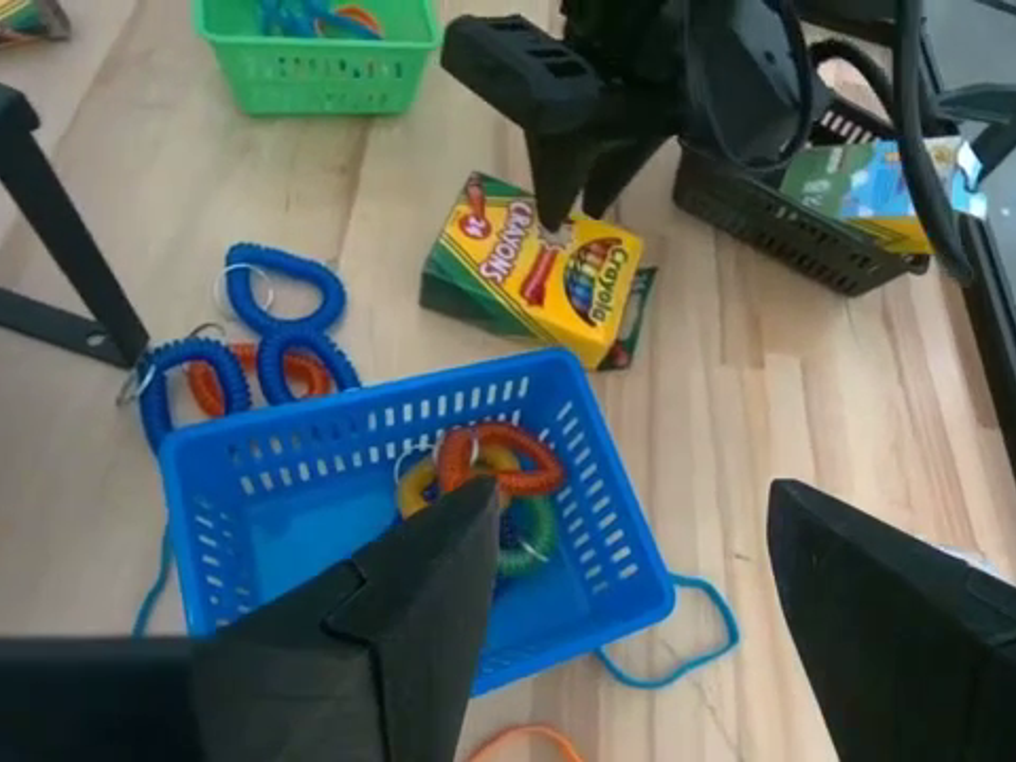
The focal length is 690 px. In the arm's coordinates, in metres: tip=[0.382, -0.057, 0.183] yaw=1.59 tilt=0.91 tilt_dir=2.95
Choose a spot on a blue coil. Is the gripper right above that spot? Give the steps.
Blue coil: at (252, 255)
Going straight down, the gripper lands at: (482, 666)
Offset right in the picture ≈ -0.121 m
Offset up in the picture ≈ 0.171 m
Picture right, in the arm's axes = (cos(yaw), sin(yaw)) = (cos(1.59), sin(1.59)) = (-0.019, 1.000)
Picture up, in the arm's axes = (-sin(yaw), cos(yaw)) = (-1.000, -0.019)
Move = offset right × picture right + offset up × picture up = -0.121 × (-0.019, 1.000) + 0.171 × (-1.000, -0.019) = (-0.169, -0.124) m
Goal = tip + move = (0.382, -0.057) + (-0.169, -0.124) = (0.213, -0.181) m
Distance to move = √((-0.169)² + (-0.124)²) = 0.210 m
Lined up (within 0.02 m)? 0.210 ≥ 0.02, so no
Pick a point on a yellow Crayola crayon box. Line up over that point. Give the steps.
Yellow Crayola crayon box: at (538, 288)
Going straight down, the gripper lands at: (482, 666)
Offset right in the picture ≈ 0.010 m
Offset up in the picture ≈ 0.161 m
Picture right, in the arm's axes = (cos(yaw), sin(yaw)) = (cos(1.59), sin(1.59)) = (-0.019, 1.000)
Picture up, in the arm's axes = (-sin(yaw), cos(yaw)) = (-1.000, -0.019)
Move = offset right × picture right + offset up × picture up = 0.010 × (-0.019, 1.000) + 0.161 × (-1.000, -0.019) = (-0.161, 0.007) m
Goal = tip + move = (0.382, -0.057) + (-0.161, 0.007) = (0.221, -0.050) m
Distance to move = √((-0.161)² + 0.007²) = 0.161 m
Lined up to begin with (within 0.02 m)? 0.161 ≥ 0.02, so no
